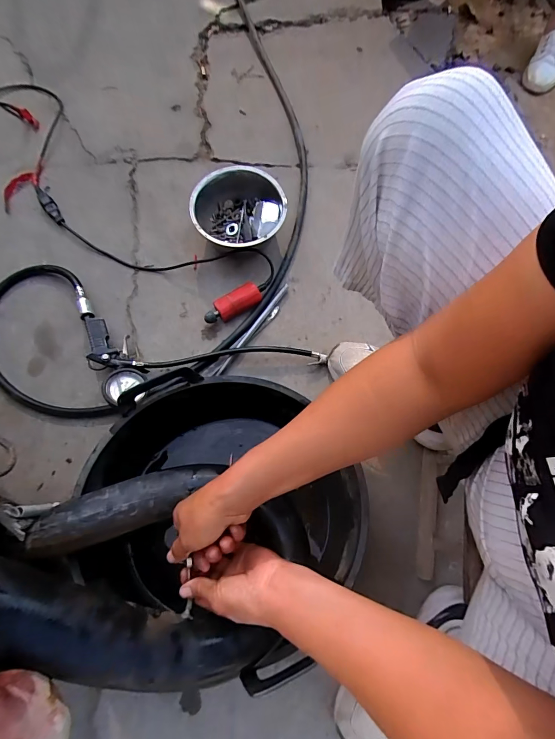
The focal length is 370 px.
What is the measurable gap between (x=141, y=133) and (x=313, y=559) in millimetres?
908

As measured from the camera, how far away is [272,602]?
360mm

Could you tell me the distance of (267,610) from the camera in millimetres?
359

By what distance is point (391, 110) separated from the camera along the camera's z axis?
0.29 metres

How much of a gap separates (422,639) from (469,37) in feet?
5.10

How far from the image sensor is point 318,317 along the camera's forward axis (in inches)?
28.59

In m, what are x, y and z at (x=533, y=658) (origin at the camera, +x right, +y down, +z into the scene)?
(0.209, 0.236, 0.299)

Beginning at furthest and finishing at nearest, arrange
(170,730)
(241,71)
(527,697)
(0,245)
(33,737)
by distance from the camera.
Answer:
(241,71), (0,245), (170,730), (33,737), (527,697)

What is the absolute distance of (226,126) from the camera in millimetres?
830

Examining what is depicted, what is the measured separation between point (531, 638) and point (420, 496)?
0.29 meters

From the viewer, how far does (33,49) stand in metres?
0.88

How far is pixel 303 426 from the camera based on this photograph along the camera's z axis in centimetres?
34.9

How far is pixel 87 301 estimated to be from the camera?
67.6cm

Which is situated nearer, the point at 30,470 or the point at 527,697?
the point at 527,697

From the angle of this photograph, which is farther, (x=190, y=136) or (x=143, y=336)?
(x=190, y=136)

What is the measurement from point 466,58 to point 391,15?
26.6cm

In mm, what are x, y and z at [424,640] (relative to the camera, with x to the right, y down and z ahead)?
(115, 213, 287)

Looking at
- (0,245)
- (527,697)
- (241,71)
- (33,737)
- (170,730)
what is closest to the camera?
(527,697)

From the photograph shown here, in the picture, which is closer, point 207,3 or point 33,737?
point 33,737

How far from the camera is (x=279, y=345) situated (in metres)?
0.69

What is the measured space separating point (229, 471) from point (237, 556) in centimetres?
13.8

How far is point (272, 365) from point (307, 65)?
0.84 metres

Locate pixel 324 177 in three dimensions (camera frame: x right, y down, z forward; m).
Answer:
(0.105, -0.428, 0.814)
